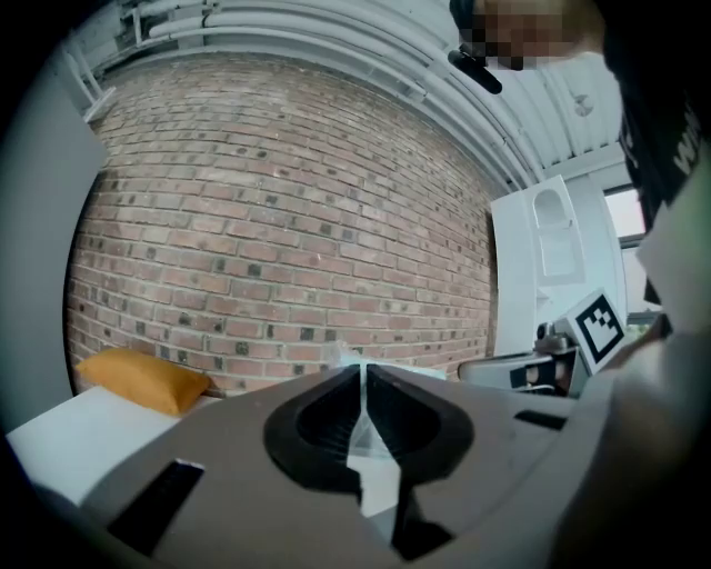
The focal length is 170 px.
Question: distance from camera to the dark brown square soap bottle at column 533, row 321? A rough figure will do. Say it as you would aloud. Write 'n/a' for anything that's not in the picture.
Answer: n/a

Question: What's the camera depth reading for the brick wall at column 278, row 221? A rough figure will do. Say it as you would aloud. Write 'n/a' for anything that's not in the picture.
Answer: Forty-nine centimetres.

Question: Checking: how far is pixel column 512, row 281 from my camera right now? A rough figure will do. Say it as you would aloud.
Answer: Eighty-five centimetres.

